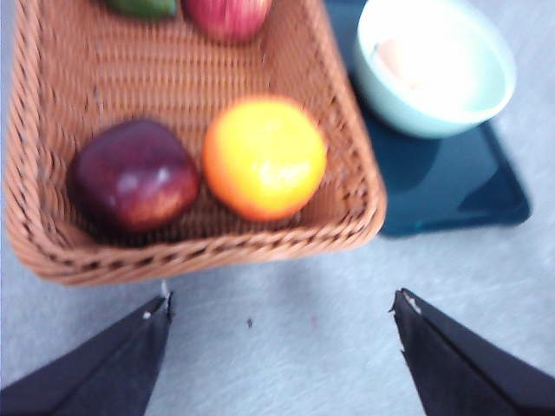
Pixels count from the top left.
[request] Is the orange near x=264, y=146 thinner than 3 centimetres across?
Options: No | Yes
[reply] No
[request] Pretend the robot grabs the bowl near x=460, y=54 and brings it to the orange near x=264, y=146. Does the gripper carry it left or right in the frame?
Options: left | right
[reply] left
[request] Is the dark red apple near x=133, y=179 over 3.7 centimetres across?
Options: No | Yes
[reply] Yes
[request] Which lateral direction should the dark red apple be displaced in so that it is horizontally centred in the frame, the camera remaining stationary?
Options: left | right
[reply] right
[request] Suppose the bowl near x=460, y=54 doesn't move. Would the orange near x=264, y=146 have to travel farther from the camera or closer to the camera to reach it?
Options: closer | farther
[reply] farther
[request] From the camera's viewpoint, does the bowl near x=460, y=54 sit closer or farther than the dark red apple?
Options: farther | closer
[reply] farther
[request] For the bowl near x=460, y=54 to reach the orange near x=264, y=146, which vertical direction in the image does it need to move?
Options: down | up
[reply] down
